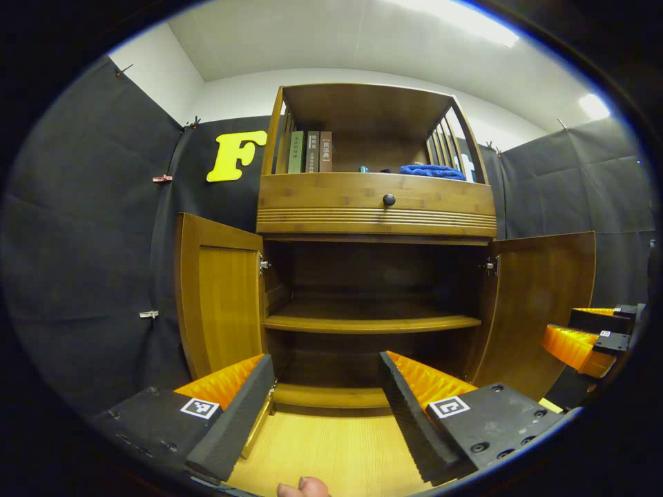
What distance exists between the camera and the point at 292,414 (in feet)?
1.51

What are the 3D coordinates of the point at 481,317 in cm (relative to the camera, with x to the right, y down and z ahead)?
(37.0, 18.9, 42.4)

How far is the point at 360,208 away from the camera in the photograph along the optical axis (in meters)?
0.45

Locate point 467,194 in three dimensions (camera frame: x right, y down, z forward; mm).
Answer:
(315, -143, 426)

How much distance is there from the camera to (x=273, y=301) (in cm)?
52.9

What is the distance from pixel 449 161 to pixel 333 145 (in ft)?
1.56

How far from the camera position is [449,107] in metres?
0.53

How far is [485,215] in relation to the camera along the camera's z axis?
1.368 ft

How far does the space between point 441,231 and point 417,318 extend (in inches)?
9.99

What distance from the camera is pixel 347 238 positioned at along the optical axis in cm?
44.9

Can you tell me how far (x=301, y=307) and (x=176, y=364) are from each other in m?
0.88

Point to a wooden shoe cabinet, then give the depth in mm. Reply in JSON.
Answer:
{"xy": [376, 206], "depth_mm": 443}

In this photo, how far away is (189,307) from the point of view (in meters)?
0.20

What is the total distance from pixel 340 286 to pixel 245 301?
0.47 m

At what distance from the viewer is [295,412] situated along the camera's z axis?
18.40 inches

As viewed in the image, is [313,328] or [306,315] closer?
[313,328]

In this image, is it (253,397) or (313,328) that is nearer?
(253,397)

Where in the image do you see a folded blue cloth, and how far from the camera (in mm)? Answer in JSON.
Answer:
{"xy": [433, 172], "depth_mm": 515}
